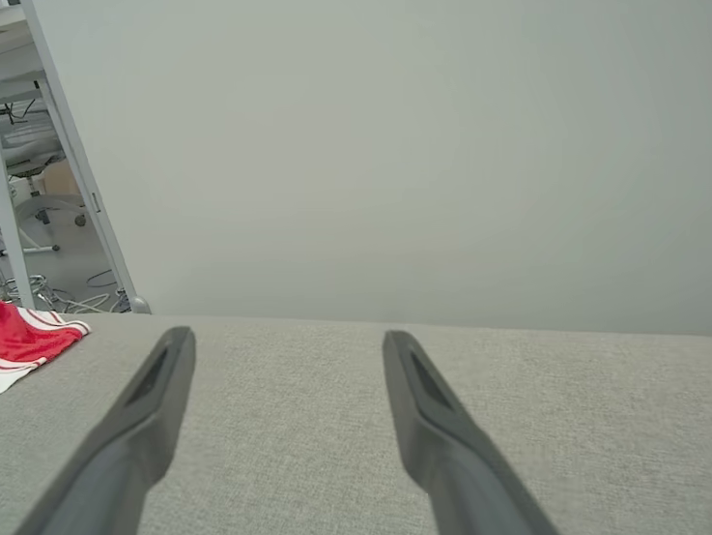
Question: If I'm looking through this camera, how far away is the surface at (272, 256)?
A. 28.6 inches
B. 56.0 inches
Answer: A. 28.6 inches

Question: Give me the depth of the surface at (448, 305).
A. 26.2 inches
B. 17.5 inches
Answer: A. 26.2 inches

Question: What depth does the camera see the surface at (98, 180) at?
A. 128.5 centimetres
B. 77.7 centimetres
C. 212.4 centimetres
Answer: B. 77.7 centimetres

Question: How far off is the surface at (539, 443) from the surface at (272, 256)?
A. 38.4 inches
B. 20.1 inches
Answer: B. 20.1 inches

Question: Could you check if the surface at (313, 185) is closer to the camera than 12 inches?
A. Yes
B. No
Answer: B. No

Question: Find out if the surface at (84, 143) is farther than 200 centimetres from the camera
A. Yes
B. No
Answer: B. No

